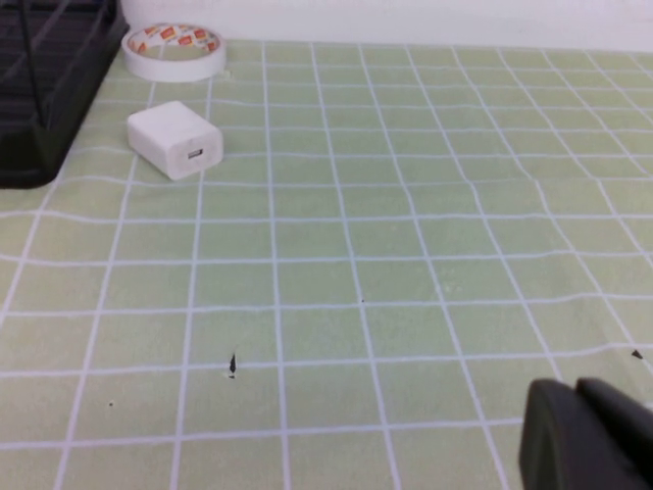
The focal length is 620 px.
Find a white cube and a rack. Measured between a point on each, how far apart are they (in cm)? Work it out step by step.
White cube: at (168, 135), depth ≈ 41.7 cm
Rack: at (59, 45), depth ≈ 52.1 cm
Gap in the image plane ≈ 15.0 cm
Depth gap = 52.1 - 41.7 = 10.4 cm
Straight-line distance = sqrt(gap in the image plane^2 + depth gap^2) = sqrt(15.0^2 + 10.4^2) = 18.3 cm
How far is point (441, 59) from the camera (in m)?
0.604
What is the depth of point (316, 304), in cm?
34.9
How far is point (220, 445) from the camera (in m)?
0.280
